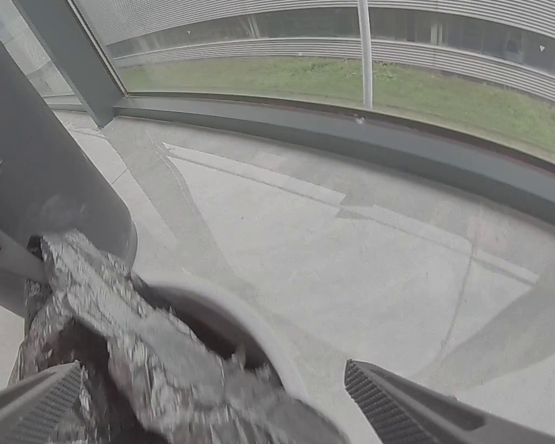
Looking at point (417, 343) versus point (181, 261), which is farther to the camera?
point (181, 261)

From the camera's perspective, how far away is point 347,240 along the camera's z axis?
0.47 meters

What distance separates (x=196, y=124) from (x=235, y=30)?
0.28 meters

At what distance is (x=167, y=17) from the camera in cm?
56.3

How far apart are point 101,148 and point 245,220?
0.64 m

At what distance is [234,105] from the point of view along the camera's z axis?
0.68 metres

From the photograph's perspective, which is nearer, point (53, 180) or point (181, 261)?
point (53, 180)

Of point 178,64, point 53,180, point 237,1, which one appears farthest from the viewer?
point 178,64

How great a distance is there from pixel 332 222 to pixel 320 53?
313 mm

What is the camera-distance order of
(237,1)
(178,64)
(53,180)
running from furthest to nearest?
(178,64) > (237,1) > (53,180)

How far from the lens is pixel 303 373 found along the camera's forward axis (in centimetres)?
35.8

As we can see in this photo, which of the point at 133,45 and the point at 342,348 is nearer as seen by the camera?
the point at 342,348

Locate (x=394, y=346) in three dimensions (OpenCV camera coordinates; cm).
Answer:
(16.1, 16.2, 35.8)

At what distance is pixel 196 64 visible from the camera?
0.66m

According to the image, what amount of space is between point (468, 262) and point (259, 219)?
35.2cm

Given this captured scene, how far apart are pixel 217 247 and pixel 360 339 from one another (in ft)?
0.91

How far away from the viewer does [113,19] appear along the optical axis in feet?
2.07

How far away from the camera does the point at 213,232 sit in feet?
1.69

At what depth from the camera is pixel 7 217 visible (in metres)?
0.24

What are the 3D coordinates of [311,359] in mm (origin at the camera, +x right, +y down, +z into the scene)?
(51, 182, 364)

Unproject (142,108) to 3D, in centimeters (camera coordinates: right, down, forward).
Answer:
(-42.7, -37.6, 81.0)

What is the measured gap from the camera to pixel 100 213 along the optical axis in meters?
0.38

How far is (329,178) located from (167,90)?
60.0 cm
